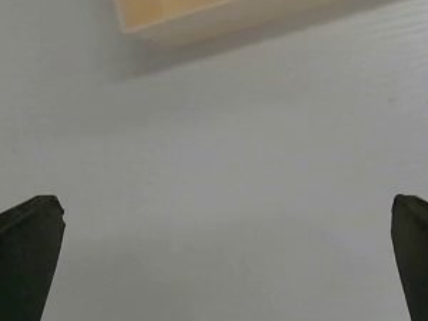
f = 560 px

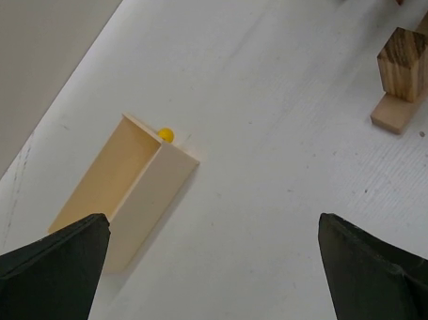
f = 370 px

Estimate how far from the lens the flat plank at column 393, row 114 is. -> 33.5 centimeters
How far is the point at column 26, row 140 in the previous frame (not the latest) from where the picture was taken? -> 36.5 centimeters
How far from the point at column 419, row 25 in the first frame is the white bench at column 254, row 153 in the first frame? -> 11.8 centimeters
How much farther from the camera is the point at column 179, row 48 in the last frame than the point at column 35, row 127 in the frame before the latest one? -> 14.9 centimeters
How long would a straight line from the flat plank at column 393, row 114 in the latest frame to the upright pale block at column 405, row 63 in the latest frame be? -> 6.3 centimeters
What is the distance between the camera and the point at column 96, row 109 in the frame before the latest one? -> 35.2 centimeters
